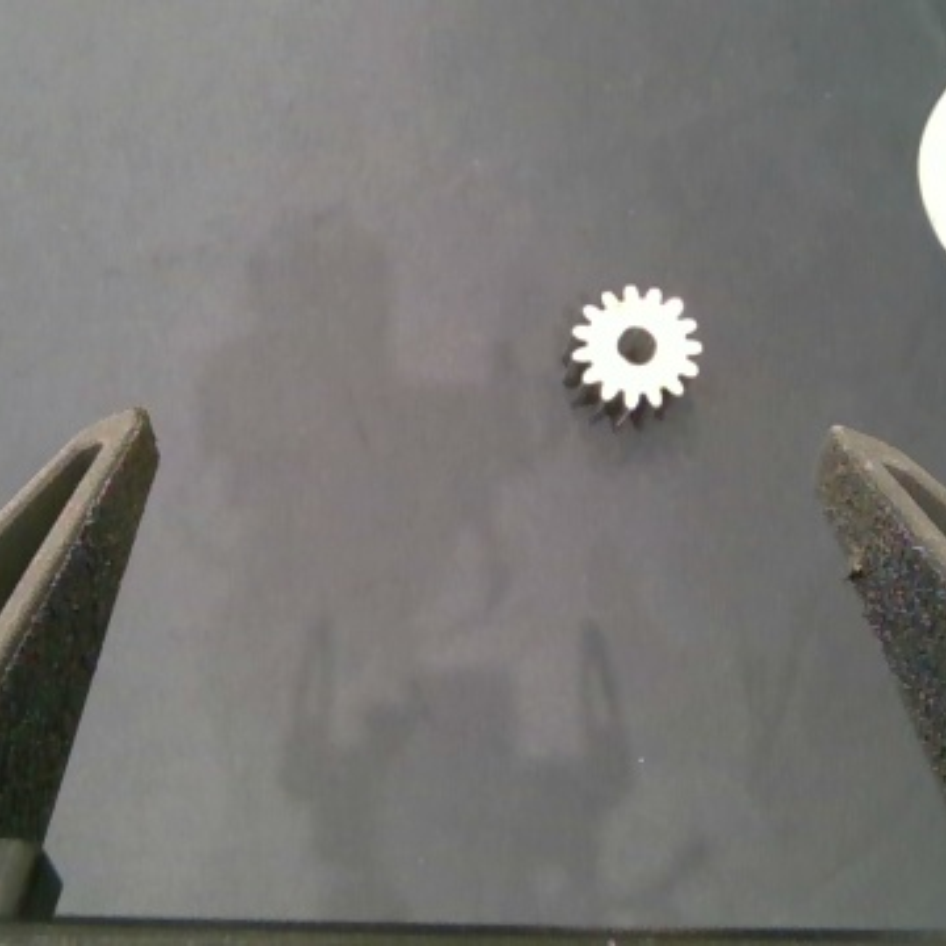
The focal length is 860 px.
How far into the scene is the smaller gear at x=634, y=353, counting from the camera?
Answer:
0.349 metres.
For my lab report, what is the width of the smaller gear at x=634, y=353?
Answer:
0.045 metres.
